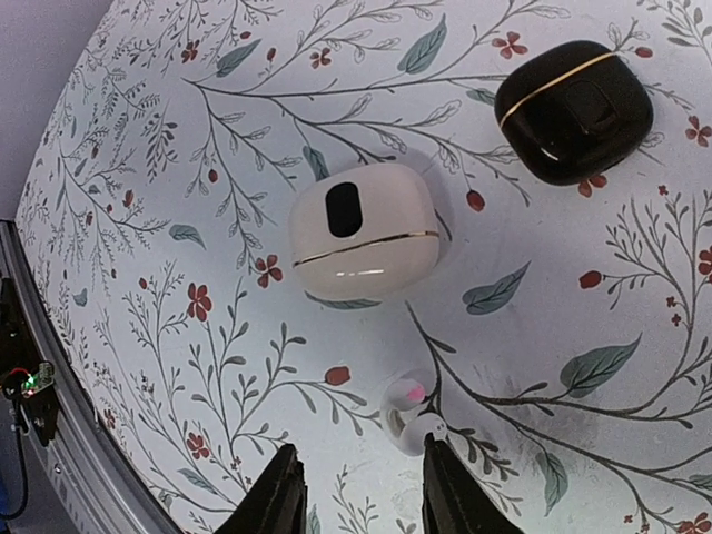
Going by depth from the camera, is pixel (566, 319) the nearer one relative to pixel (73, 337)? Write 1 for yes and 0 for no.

1

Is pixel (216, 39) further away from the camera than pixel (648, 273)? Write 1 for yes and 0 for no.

1

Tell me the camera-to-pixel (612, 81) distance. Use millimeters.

92 mm

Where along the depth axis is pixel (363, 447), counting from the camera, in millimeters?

138 mm

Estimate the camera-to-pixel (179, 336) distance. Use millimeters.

181 mm

